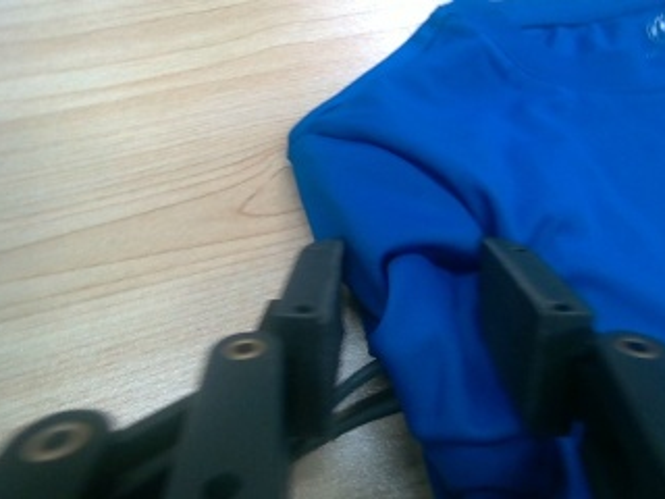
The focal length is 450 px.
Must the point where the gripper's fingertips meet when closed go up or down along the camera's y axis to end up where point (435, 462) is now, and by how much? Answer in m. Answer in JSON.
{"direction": "down", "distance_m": 0.031}

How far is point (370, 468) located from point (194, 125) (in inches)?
4.31

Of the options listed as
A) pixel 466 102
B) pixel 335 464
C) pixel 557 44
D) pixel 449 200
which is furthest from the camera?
pixel 557 44

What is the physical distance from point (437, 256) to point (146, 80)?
112 millimetres

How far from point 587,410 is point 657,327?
4.5 centimetres

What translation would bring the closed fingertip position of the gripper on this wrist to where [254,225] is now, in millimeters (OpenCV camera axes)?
(-39, -14, 13)

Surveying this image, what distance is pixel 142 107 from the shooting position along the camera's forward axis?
144mm

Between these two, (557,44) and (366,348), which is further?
(557,44)

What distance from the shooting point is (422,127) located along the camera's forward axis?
12.8 centimetres

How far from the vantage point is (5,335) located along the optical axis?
4.28 inches

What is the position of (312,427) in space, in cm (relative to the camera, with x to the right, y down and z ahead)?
(-0.3, 2.9, 7.3)

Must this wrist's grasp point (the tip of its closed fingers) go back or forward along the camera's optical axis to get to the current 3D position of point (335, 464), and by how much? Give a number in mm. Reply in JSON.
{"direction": "back", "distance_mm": 24}

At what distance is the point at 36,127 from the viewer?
138mm

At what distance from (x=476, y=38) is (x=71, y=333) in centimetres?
15.1

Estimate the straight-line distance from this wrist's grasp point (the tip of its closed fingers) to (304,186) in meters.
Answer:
0.035

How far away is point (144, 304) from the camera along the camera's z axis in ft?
0.372

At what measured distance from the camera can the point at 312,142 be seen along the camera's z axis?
12.3 centimetres

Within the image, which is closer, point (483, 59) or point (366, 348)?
point (366, 348)

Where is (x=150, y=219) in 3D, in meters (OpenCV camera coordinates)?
(-0.049, -0.008, 0.125)

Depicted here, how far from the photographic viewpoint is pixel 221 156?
5.35 inches

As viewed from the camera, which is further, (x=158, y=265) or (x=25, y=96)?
(x=25, y=96)

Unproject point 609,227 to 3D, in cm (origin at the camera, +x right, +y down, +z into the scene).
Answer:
(7.3, -0.6, 11.3)

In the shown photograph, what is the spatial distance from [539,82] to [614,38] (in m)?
0.044

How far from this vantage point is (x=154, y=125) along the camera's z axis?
0.461ft

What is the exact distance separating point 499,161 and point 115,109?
0.382 ft

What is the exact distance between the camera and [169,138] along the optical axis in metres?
0.138

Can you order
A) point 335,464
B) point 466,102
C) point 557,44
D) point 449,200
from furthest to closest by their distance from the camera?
point 557,44
point 466,102
point 449,200
point 335,464
